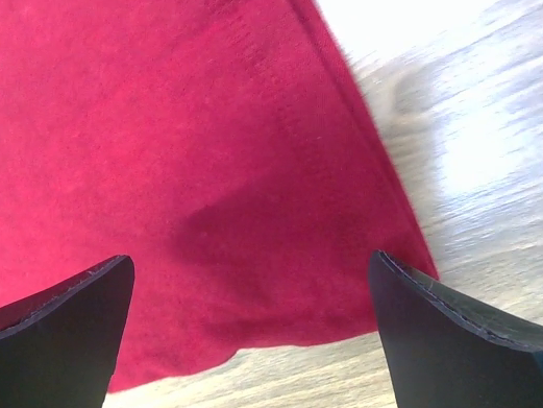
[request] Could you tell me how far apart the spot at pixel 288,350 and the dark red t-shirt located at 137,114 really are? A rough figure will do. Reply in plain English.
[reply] Going straight from the spot at pixel 288,350 to the dark red t-shirt located at 137,114 covers 12 cm.
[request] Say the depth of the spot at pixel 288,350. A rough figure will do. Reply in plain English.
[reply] The distance from the camera to the spot at pixel 288,350 is 18 cm.
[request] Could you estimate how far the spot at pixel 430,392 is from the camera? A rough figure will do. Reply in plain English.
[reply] Relative to the camera, the spot at pixel 430,392 sits at a depth of 9 cm.
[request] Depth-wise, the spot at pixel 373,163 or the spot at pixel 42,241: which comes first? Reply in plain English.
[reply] In the comparison between the spot at pixel 373,163 and the spot at pixel 42,241, the closer to the camera is the spot at pixel 373,163.
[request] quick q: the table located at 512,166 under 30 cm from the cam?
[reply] Yes
